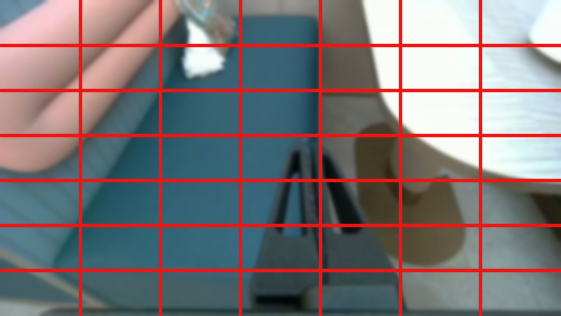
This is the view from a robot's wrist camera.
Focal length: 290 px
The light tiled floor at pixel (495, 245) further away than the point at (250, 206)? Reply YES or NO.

YES

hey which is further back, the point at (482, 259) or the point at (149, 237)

point at (482, 259)

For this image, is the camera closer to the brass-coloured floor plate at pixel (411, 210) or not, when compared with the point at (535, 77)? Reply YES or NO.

NO

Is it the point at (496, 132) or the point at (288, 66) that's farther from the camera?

point at (288, 66)

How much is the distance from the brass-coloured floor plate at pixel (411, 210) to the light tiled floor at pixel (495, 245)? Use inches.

11.9

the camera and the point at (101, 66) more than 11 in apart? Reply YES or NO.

YES

